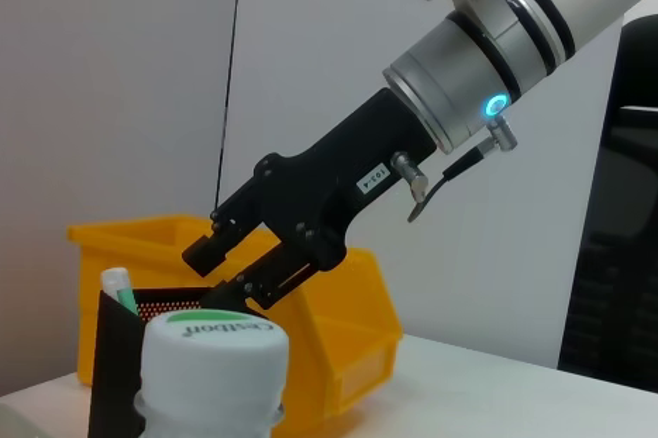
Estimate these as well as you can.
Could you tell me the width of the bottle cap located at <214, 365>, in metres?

around 0.03 metres

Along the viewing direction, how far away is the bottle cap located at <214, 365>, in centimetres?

around 18 centimetres

